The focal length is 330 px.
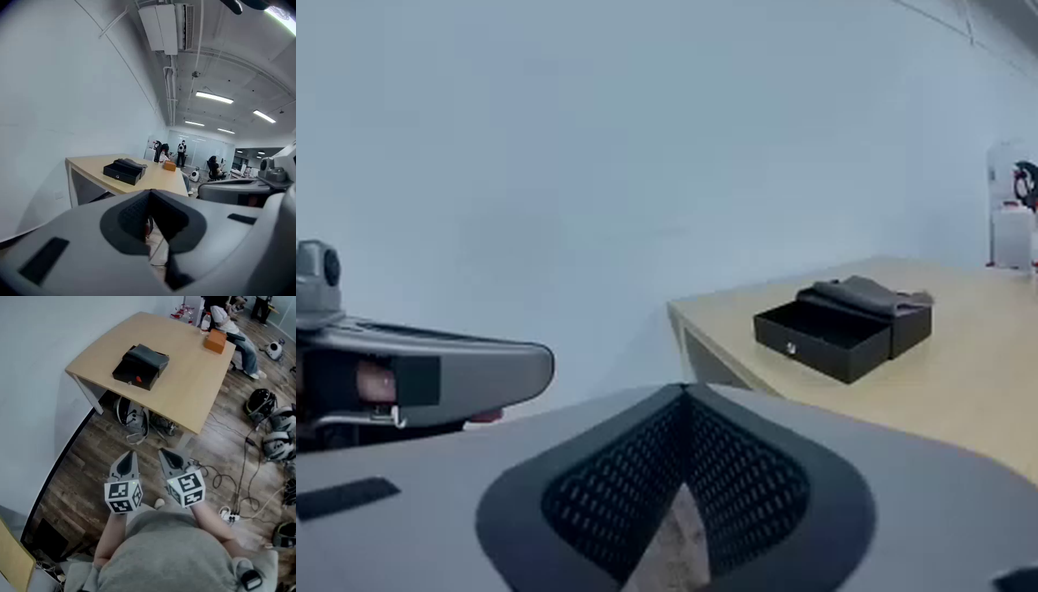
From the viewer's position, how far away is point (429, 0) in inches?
16.63

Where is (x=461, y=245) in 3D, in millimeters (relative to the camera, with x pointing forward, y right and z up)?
(592, -402, 81)

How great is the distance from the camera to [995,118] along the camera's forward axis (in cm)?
94.5

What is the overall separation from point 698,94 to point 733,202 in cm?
25.9

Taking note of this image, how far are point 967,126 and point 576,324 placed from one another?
1589mm

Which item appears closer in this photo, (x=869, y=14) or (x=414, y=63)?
(x=414, y=63)

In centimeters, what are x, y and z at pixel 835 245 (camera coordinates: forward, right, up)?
(82.4, 46.1, 12.2)

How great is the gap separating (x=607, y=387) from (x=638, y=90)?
2.125 feet

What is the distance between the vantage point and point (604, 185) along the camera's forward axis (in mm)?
630

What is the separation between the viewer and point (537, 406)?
71.7 centimetres

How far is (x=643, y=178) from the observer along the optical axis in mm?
646

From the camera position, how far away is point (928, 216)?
36.22 inches

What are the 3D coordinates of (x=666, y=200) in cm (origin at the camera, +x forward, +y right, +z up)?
(67.0, -0.4, 20.0)

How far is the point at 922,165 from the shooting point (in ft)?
2.817

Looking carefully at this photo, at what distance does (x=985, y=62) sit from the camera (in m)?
0.853

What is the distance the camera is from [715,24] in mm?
578

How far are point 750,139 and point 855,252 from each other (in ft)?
1.509

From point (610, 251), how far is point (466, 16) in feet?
1.892

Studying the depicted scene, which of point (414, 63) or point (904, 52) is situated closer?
point (414, 63)

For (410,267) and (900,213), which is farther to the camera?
(900,213)

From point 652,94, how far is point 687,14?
22.3 centimetres
